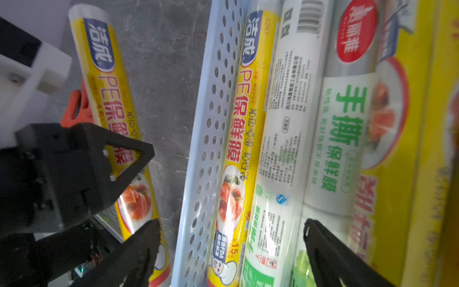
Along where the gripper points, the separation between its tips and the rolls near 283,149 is 62 mm.
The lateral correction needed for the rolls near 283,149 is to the right.
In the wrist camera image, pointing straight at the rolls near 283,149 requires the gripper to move up.
